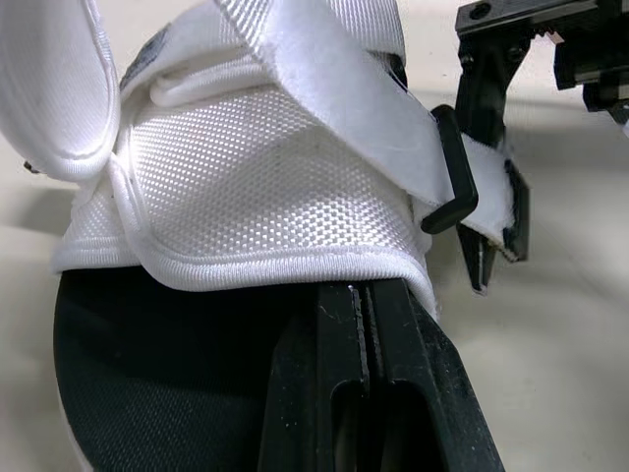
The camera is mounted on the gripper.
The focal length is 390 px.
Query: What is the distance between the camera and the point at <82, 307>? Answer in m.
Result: 0.109
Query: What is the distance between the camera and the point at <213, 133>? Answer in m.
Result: 0.095
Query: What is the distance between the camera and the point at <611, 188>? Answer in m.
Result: 0.175
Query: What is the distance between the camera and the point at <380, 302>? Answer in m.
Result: 0.067
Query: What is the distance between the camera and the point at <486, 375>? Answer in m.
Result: 0.111
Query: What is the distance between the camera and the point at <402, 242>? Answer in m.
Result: 0.078
